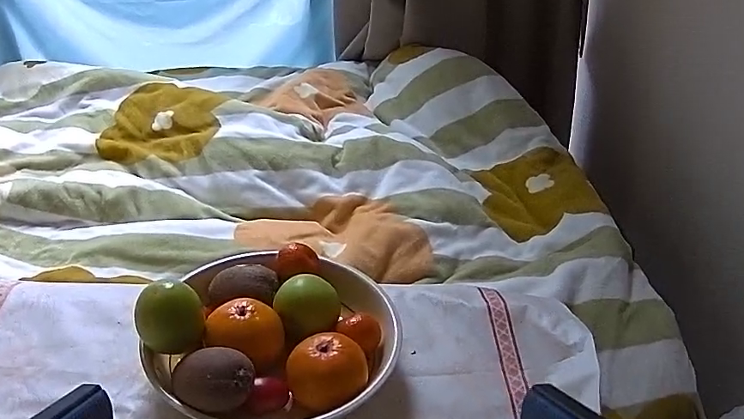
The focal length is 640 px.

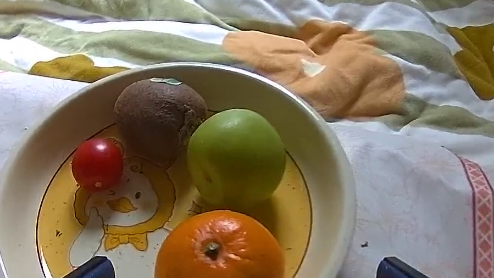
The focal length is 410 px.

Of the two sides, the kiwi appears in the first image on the left.
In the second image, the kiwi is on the left.
